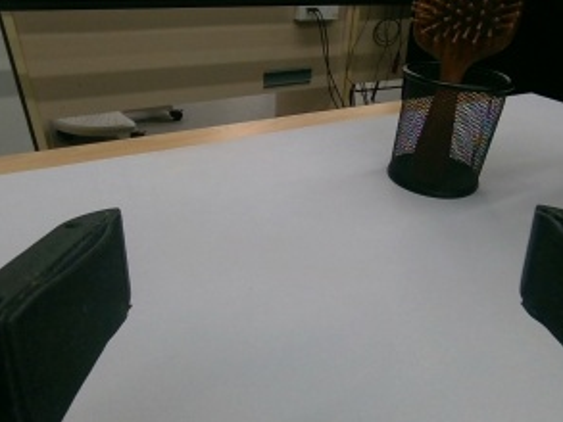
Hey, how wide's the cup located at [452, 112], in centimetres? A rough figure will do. About 8 cm.
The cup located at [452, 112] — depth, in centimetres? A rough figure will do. About 33 cm.
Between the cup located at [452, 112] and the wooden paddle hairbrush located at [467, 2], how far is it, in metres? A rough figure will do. About 0.09 m.
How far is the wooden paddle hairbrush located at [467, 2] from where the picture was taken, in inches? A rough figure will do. About 13 in.
